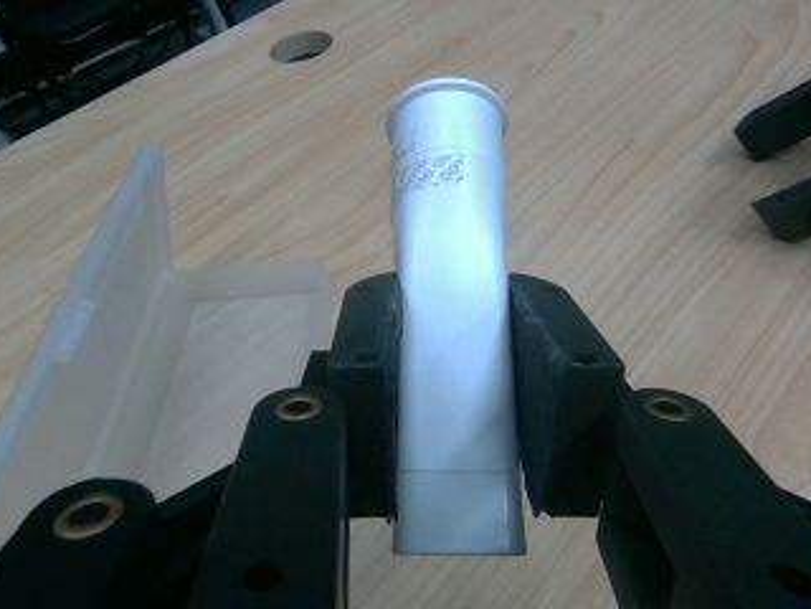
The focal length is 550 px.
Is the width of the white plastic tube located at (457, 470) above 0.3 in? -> Yes.
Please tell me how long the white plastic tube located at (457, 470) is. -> Approx. 8.5 cm.
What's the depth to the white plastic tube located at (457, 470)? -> Approx. 8.5 cm.
